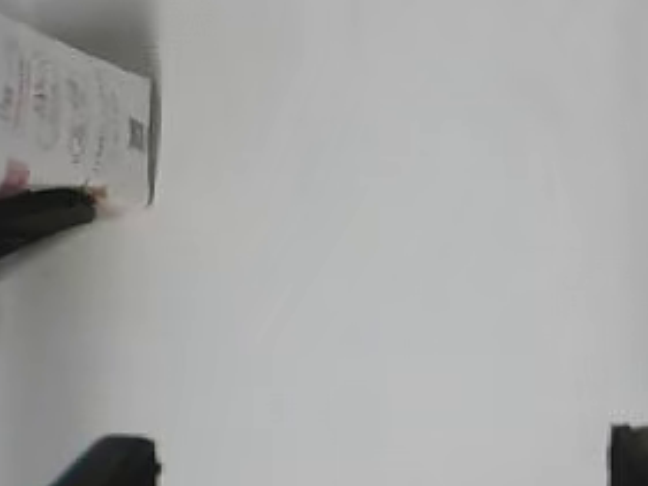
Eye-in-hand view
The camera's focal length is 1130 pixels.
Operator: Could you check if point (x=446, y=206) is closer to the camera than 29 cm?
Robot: no
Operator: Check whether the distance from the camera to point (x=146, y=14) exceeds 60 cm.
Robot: no
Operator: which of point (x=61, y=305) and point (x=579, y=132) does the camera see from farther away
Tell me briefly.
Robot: Point (x=61, y=305) lies farther out.
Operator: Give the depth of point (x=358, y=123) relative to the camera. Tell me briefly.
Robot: The camera is 40.9 cm from point (x=358, y=123).
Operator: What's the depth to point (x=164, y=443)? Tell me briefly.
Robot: Approximately 42.2 cm.
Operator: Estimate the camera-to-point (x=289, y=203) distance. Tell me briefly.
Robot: Roughly 41.5 cm from the viewpoint.
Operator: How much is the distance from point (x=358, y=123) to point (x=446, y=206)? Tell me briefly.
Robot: About 4.8 cm, straight-line.
